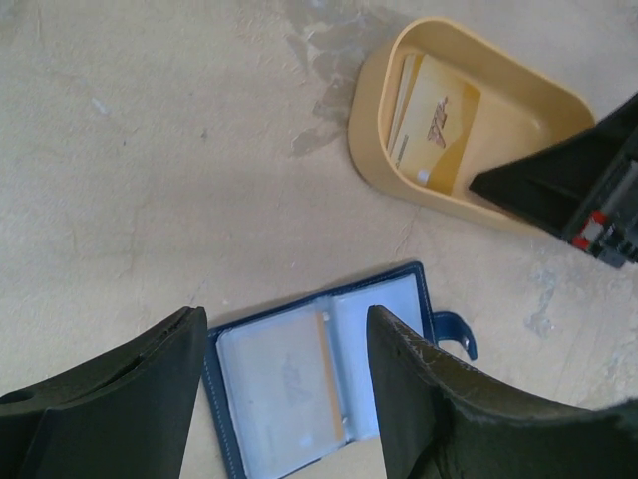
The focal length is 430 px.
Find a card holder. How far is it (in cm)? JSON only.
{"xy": [287, 378], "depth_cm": 25.1}
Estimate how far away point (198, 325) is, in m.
0.136
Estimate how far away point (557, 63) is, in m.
0.348
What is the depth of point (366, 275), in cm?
28.1
